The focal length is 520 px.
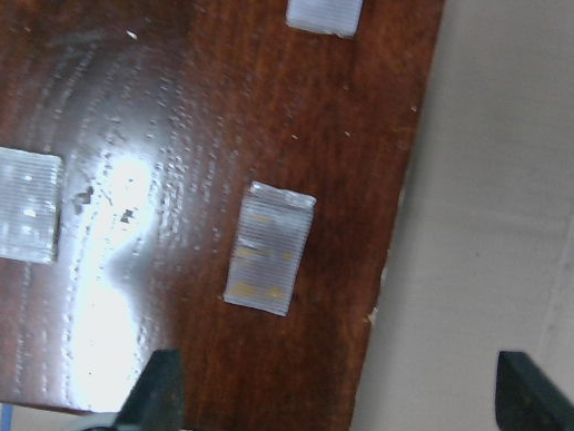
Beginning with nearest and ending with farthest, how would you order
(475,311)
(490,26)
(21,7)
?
1. (21,7)
2. (490,26)
3. (475,311)

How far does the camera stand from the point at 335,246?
0.245 metres

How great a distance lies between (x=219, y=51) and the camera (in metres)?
0.230

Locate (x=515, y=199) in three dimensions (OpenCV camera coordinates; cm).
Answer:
(19.4, -1.3, 44.1)

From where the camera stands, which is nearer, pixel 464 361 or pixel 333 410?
pixel 333 410

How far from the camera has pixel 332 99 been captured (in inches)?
9.21

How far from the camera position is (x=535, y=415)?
11.8cm

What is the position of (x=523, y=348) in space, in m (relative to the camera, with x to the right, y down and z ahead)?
(0.212, 0.119, 0.470)

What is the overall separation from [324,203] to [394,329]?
25.9 centimetres

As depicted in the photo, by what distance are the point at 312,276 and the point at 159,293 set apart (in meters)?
0.073

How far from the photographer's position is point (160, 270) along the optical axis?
24.7 cm

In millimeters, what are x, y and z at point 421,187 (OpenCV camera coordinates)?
(113, -24, 439)

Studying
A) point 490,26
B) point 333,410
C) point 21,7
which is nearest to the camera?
point 21,7

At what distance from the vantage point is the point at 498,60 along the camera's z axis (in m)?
0.414

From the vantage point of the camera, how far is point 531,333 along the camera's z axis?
18.40 inches

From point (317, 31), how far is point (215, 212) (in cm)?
9.4

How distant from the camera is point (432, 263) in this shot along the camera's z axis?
45.3 cm

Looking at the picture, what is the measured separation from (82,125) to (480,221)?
0.336 metres

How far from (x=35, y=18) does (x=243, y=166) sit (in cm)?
11.2

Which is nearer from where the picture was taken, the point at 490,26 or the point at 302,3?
the point at 302,3

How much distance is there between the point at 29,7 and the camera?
0.225m

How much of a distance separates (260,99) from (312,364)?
0.129m

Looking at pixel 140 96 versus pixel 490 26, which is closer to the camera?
pixel 140 96
